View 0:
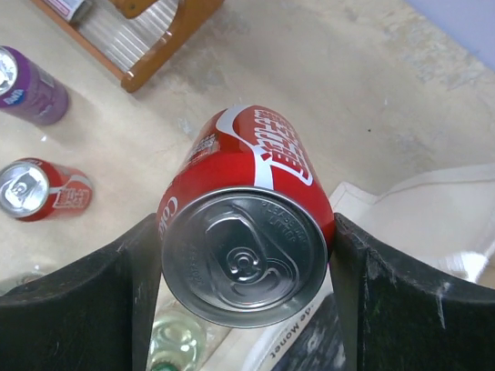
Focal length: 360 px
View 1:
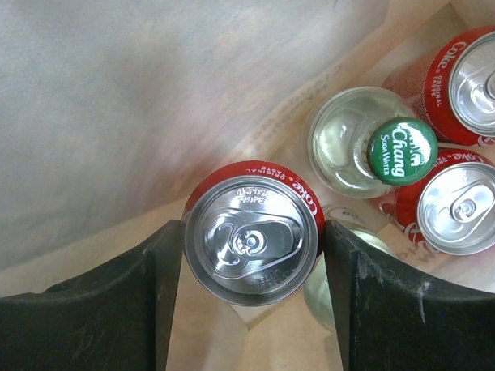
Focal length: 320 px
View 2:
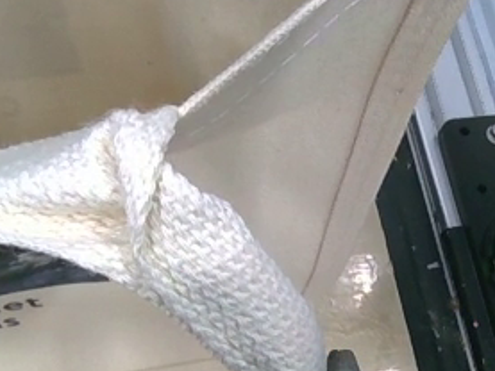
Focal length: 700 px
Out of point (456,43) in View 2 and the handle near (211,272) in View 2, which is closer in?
the handle near (211,272) in View 2

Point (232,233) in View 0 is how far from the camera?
0.124 meters

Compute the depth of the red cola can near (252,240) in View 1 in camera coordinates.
0.127 meters

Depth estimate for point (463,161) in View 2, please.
0.425 meters

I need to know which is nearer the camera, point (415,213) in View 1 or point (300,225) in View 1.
point (300,225) in View 1

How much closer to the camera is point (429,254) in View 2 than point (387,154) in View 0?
0.088 meters

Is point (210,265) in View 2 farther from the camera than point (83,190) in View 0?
no

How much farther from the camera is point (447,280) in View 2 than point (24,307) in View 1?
0.360 meters

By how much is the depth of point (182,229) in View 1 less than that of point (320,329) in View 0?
0.230 meters

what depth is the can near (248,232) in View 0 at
0.124 meters

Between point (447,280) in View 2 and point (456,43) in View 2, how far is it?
0.169 meters

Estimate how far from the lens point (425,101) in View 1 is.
0.185 meters

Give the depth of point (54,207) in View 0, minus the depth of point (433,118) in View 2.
-0.086 meters

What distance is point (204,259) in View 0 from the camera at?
0.129 meters

